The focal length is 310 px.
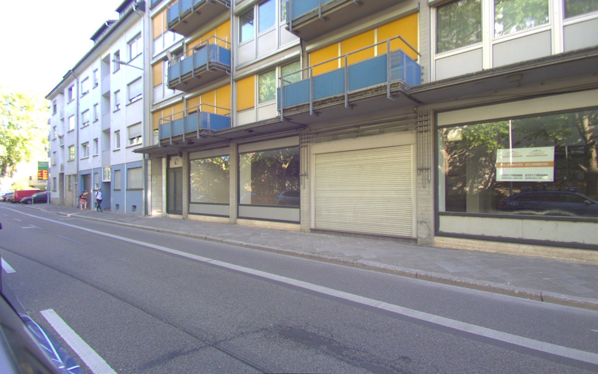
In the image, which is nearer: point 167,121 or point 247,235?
point 247,235

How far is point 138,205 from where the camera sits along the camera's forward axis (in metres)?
19.6

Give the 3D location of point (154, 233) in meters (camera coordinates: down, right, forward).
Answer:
(1.84, -5.51, 12.29)

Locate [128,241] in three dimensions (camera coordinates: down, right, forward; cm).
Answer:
(176, -540, 1012)

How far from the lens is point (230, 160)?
1565 centimetres

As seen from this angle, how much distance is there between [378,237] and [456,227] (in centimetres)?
205

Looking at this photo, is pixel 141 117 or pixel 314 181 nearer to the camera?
pixel 314 181

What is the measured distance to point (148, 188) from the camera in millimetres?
18580

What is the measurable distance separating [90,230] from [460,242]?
14.2 meters

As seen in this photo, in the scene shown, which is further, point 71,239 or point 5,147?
point 5,147

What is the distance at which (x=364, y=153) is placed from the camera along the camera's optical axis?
9173 millimetres

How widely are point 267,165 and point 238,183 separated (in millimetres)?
7052

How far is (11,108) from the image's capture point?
7428 cm

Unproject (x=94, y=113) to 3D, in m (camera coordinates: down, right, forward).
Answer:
(-5.91, -16.75, 26.10)

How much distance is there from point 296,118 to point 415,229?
4.58 meters

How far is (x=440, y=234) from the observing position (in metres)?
7.78

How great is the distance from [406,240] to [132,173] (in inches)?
732

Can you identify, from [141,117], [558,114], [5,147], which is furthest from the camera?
[5,147]

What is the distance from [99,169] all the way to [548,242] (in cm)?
2792

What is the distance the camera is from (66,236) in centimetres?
1141

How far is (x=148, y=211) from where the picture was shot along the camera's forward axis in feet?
61.0

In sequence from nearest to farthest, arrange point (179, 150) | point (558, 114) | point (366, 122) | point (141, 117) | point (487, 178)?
point (558, 114) → point (366, 122) → point (487, 178) → point (179, 150) → point (141, 117)

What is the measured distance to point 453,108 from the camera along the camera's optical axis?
757 cm
